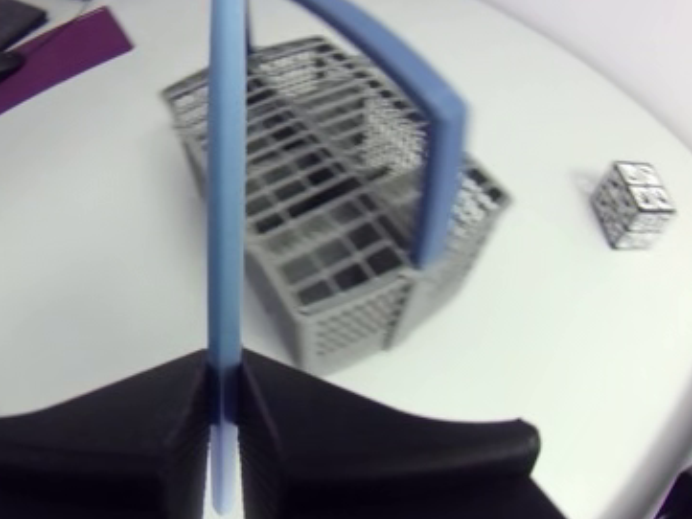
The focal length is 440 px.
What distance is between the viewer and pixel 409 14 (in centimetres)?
60.4

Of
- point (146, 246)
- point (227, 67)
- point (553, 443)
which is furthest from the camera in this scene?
point (146, 246)

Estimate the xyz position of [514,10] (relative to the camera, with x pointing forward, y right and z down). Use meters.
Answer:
(0.629, 0.320, -0.412)

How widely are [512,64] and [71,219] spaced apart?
0.589 metres

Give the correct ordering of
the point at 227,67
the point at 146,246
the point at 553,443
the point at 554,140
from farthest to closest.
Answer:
the point at 554,140
the point at 146,246
the point at 553,443
the point at 227,67

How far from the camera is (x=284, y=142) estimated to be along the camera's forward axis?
268 mm

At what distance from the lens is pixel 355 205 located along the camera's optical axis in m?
0.240

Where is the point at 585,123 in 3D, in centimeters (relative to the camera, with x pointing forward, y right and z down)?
(48.1, 31.9, -16.3)

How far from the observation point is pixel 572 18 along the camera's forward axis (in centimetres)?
55.0

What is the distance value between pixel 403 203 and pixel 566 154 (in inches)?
12.57

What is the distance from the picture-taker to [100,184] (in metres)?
0.393

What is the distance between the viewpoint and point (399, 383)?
306 mm

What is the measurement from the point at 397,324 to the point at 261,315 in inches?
4.45

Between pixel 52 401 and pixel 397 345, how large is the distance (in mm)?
271

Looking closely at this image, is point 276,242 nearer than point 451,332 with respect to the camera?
Yes

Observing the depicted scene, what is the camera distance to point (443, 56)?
0.537 meters

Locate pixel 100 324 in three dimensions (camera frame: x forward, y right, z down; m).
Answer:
(0.312, -0.196, 0.056)

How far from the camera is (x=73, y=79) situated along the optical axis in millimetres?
505

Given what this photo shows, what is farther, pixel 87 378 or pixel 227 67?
pixel 87 378

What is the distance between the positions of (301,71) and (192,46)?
0.317 metres

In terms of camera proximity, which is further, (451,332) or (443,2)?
(443,2)

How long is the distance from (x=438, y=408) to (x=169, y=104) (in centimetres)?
29.0

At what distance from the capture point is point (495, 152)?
0.439 m
